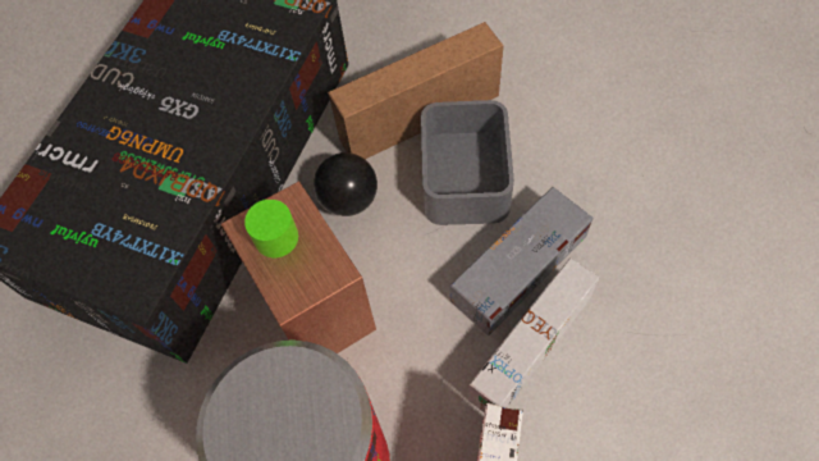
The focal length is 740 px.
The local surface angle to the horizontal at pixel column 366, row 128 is 90 degrees.
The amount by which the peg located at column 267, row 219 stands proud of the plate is 0.020m.
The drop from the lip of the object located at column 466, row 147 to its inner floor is 0.031m.
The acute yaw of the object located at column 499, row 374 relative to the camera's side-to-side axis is 50 degrees.
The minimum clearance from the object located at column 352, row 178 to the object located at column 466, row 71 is 0.007m.
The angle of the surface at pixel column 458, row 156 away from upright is 90 degrees.
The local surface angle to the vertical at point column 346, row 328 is 0 degrees.
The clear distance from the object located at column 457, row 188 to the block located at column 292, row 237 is 0.065m.
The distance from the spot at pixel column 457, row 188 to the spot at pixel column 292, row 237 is 0.142m.
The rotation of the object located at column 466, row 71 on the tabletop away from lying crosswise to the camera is 28 degrees.
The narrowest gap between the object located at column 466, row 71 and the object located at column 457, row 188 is 0.004m.
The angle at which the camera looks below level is 63 degrees.
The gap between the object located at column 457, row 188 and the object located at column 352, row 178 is 0.028m.
